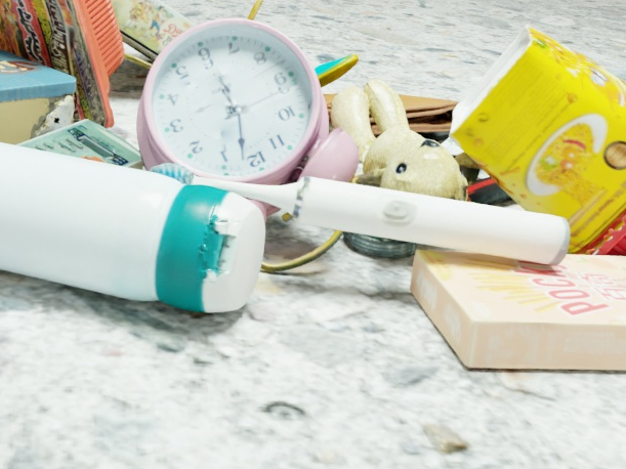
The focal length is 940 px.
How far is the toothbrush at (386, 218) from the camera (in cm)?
49.6
